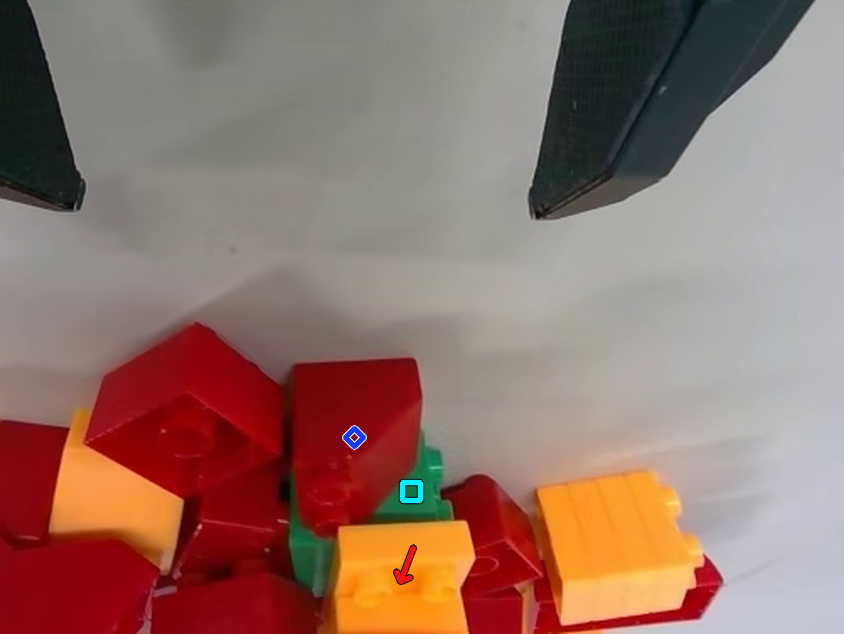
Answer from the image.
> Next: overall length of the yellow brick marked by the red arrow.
1.4 inches.
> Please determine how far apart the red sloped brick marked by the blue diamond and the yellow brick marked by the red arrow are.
1.6 inches.
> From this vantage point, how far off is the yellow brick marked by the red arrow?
6.5 inches.
